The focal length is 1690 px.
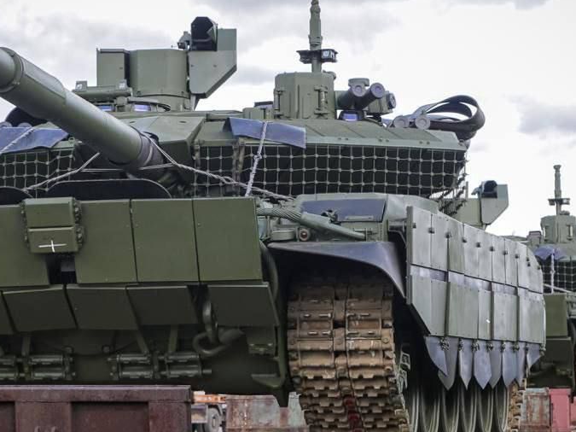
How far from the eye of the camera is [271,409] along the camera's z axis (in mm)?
17590

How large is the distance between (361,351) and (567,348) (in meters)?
8.58

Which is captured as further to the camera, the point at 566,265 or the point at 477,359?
the point at 566,265

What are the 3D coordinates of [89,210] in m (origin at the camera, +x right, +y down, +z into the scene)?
(-1.25, -0.04, 10.56)

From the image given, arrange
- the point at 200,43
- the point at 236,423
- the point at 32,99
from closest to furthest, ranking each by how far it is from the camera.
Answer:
the point at 32,99 → the point at 200,43 → the point at 236,423

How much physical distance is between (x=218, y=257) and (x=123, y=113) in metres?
3.17

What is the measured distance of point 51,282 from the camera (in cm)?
1085

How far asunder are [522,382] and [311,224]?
4643 mm

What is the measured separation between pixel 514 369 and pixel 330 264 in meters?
3.58

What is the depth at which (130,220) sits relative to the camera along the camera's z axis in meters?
10.5

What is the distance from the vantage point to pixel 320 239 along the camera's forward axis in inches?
418

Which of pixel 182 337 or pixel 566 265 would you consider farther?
pixel 566 265

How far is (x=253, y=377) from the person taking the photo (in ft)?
36.9

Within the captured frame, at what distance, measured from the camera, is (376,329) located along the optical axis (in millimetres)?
10579

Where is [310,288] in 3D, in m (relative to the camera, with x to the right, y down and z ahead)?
(0.14, 0.47, 10.82)

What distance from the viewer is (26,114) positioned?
13.3 m

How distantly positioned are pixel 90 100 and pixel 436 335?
13.4 ft

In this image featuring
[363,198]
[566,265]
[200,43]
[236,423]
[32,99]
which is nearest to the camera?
[32,99]

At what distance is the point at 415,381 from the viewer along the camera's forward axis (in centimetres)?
1190

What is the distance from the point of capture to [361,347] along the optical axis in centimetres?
1057

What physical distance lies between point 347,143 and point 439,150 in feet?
2.59

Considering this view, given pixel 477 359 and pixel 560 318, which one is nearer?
pixel 477 359

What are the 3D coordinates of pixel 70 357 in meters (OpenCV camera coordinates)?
(-1.48, 0.96, 11.44)
